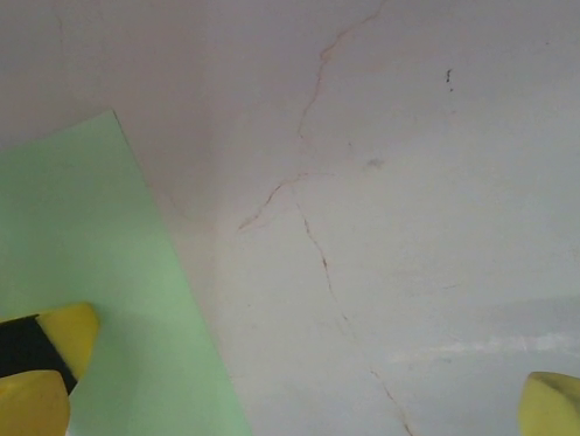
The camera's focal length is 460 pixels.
Prompt: Estimate how much forward motion is left before the fingertips come level with the sheet at <91, 290>. Answer in m.
Response: 0.145 m

Prompt: Could you work out how far sideways the hand must move to line up with the sheet at <91, 290> (m)?
Response: 0.113 m left

